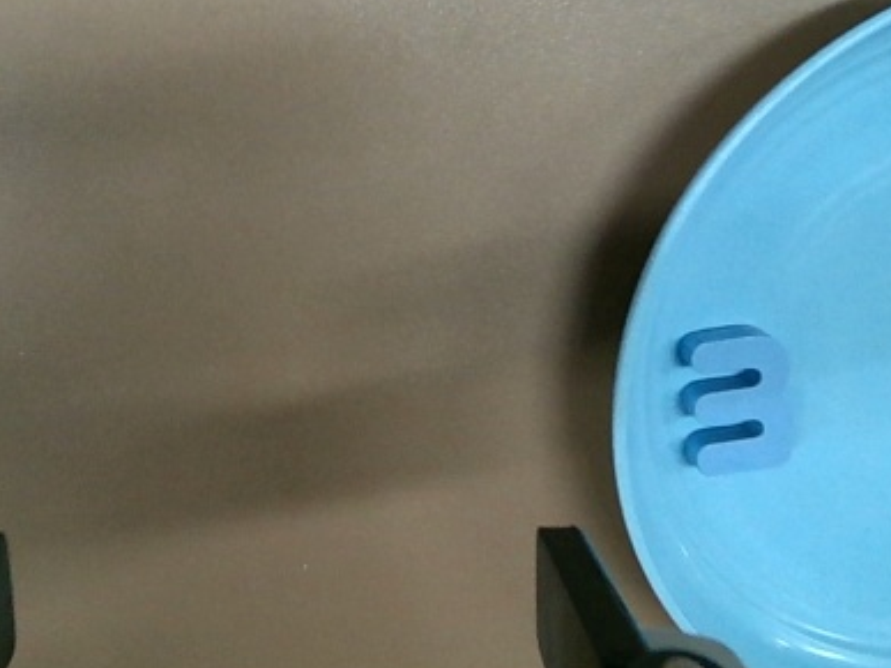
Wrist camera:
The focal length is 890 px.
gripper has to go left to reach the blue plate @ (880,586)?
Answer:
No
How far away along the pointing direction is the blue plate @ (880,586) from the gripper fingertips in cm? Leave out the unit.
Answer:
6.2
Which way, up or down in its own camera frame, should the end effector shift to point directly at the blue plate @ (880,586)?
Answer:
down
